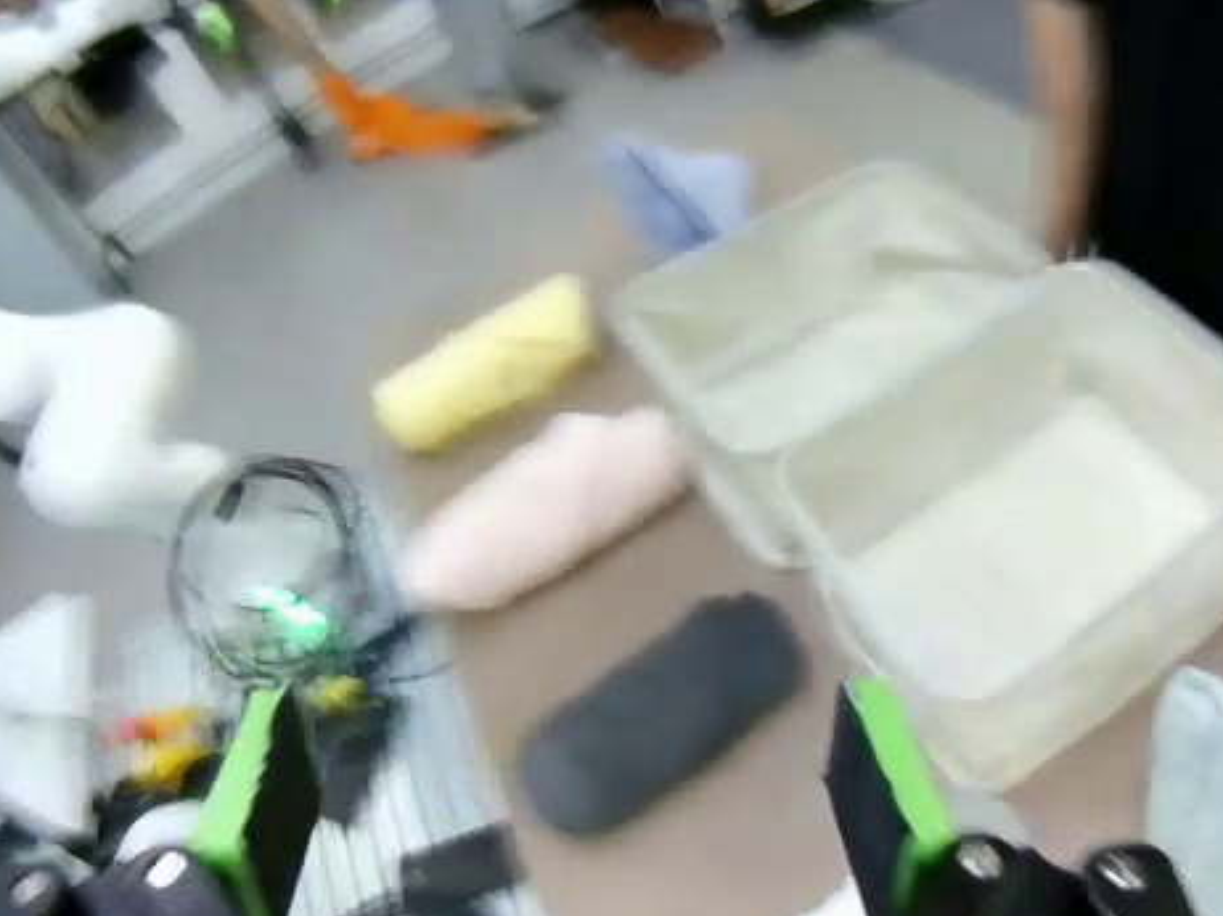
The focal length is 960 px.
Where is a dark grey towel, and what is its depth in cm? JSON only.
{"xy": [660, 710], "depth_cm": 59.1}
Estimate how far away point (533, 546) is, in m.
0.747
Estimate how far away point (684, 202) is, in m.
0.893
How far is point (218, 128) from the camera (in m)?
4.139
